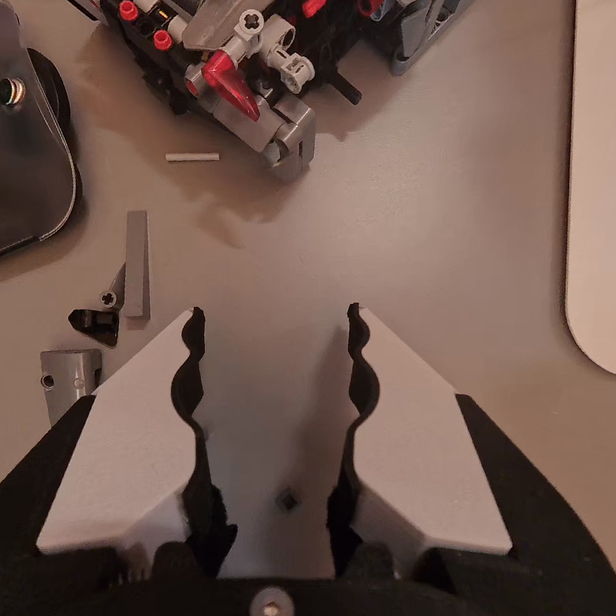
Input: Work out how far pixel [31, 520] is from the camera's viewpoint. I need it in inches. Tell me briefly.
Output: 2.2 in, roughly.
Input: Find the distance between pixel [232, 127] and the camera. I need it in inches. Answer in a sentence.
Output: I'd estimate 5.7 in.
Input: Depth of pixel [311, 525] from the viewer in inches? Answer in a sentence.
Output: Its depth is about 6.0 in.
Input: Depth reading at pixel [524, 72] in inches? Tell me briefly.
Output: About 7.6 in.
